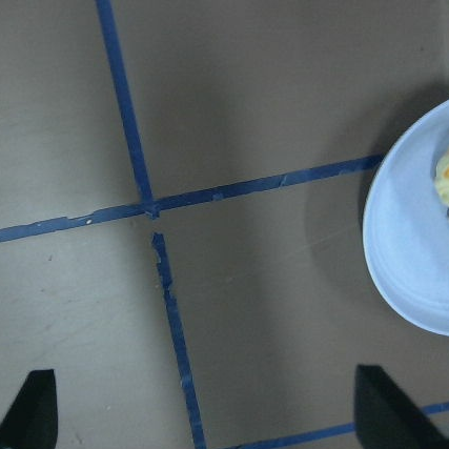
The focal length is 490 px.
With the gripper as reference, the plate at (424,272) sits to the right.
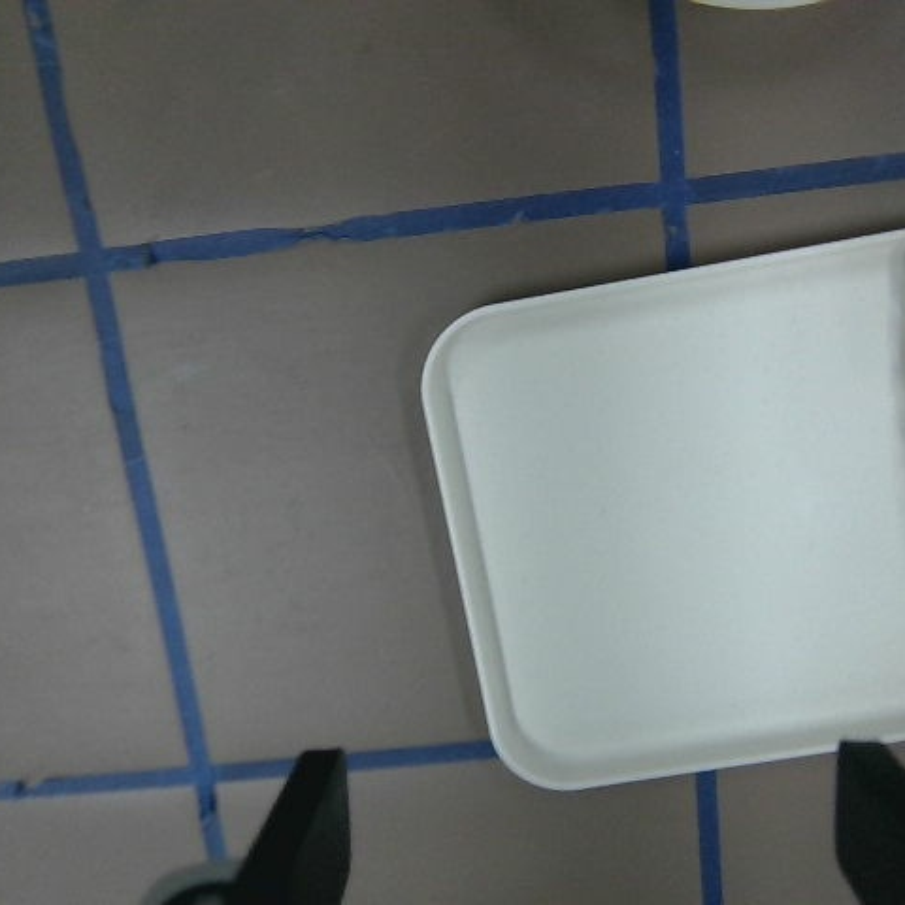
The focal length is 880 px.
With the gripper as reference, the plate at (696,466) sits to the right.
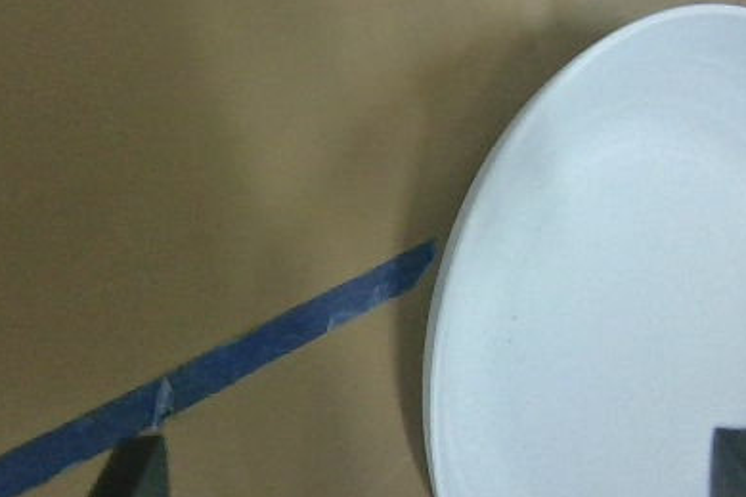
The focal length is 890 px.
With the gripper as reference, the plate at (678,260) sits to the right.
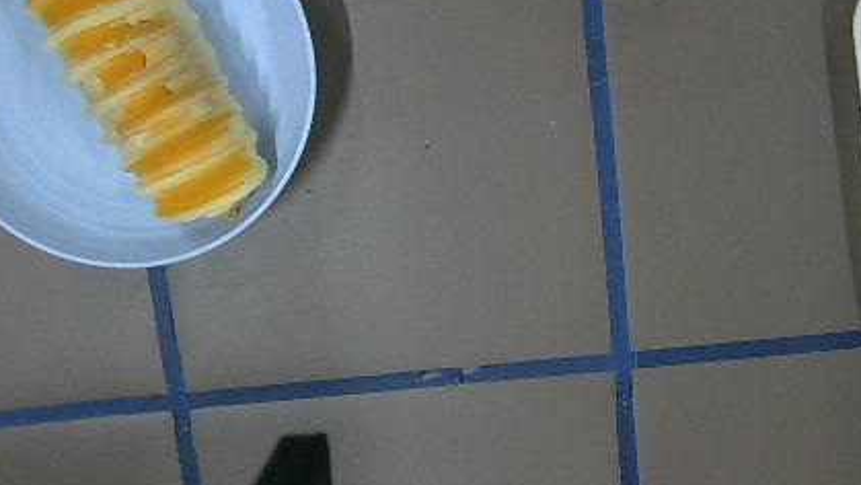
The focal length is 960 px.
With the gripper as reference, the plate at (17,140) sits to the left.
